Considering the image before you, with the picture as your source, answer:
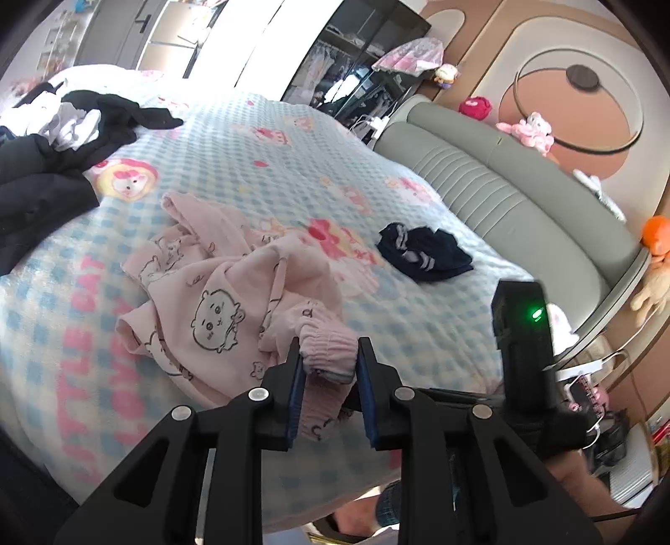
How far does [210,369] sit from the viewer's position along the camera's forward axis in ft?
0.439

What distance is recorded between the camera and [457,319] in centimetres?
37.6

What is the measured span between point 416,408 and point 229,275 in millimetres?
140

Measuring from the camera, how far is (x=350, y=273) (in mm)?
347

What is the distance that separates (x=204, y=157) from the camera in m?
0.416

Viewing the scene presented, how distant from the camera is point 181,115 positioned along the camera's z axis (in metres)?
0.547

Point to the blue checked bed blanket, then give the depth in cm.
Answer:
(259, 167), 49.9 cm

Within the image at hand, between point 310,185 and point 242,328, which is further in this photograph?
point 310,185

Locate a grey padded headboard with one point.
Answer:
[503, 196]

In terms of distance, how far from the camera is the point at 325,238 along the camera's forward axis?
398 mm

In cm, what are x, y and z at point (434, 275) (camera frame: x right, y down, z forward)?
(18.9, -0.4, 43.9)

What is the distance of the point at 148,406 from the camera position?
0.117m

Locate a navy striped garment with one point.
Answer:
(423, 251)

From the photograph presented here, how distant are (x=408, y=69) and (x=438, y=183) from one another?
1.033 meters

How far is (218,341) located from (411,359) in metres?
0.211

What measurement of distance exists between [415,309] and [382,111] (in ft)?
7.423

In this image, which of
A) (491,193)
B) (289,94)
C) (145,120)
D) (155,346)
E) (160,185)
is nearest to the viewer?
(155,346)

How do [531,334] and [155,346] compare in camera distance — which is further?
[155,346]

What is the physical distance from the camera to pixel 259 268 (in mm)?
175

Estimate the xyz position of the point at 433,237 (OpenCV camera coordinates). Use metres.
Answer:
(0.220, -0.085, 0.508)
